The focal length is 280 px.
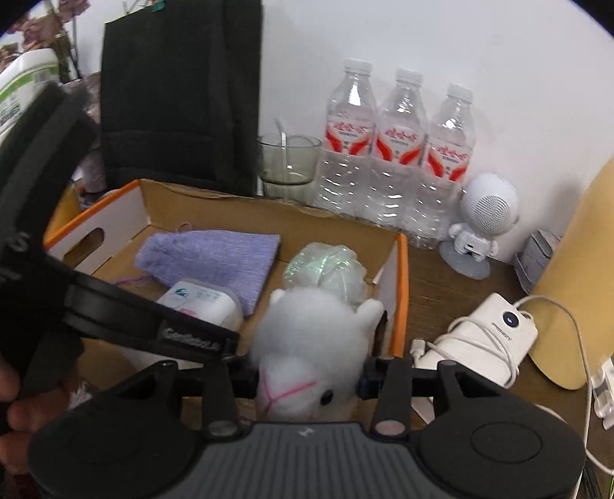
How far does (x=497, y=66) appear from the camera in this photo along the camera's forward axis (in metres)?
0.22

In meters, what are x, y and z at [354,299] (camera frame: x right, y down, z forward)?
(0.038, 0.018, 0.228)

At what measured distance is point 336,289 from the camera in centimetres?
22.3

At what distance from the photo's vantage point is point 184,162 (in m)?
0.33

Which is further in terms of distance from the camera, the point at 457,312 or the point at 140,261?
the point at 457,312

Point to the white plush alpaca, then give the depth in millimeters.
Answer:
(313,346), 93 millimeters

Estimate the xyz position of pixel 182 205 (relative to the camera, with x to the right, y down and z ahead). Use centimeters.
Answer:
(-14.9, -8.5, 31.3)

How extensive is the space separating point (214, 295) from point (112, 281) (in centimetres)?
15.2

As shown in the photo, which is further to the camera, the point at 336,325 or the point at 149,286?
the point at 149,286

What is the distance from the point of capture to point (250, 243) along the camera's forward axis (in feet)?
0.96

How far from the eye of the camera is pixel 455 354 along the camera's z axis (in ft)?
0.65

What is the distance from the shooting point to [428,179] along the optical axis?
12.21 inches

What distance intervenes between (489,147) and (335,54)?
0.24m

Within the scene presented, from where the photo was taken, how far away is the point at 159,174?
0.35m

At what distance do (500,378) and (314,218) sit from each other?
223mm

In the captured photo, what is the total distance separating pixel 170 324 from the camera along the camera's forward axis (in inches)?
4.72

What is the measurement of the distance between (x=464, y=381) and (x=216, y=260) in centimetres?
25.1

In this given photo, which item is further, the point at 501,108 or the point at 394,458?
the point at 501,108
